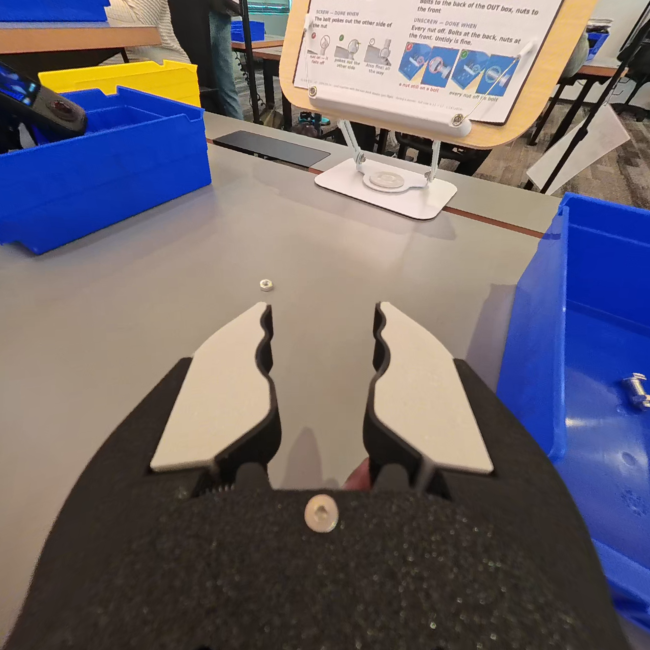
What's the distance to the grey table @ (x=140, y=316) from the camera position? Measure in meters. 0.271 meters
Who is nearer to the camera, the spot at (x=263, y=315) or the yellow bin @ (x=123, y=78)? The spot at (x=263, y=315)
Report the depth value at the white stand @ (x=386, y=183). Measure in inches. 18.9 inches
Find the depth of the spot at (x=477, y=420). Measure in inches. 2.8 inches
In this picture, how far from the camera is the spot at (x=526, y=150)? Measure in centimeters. 295.2 centimeters
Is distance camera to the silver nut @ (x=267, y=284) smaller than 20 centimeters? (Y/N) N
